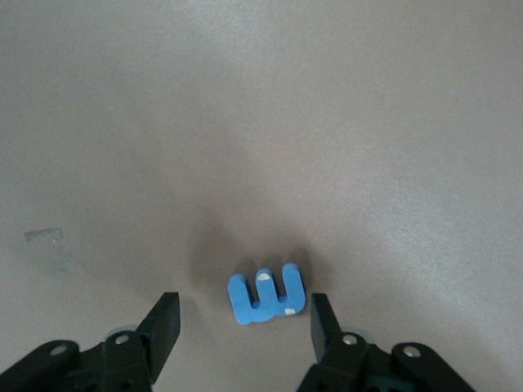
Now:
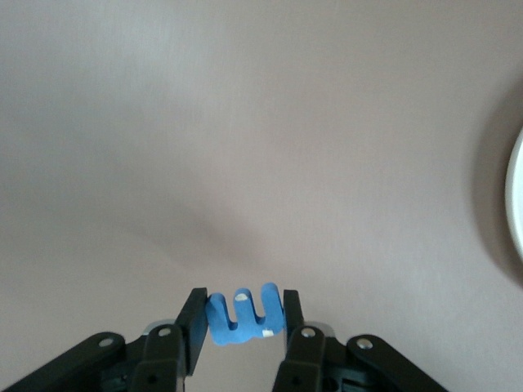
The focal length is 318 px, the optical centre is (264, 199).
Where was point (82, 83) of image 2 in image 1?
out of view
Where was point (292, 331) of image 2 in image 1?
on the gripper
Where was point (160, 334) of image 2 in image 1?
on the gripper
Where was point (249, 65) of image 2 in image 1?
out of view
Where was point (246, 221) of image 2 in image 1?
out of view
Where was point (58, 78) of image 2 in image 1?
out of view
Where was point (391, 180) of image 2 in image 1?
out of view
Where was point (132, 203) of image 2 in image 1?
out of view
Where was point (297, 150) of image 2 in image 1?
out of view
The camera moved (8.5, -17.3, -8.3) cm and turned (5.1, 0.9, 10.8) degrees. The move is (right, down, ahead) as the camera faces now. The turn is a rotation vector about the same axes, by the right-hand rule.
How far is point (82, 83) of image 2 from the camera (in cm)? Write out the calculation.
Same point in image 1: out of view, so can't triangulate
Depth ≈ 22.4 cm
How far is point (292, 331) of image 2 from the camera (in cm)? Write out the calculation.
Same point in image 1: it moves with the camera, so can't triangulate
Depth ≈ 12.1 cm
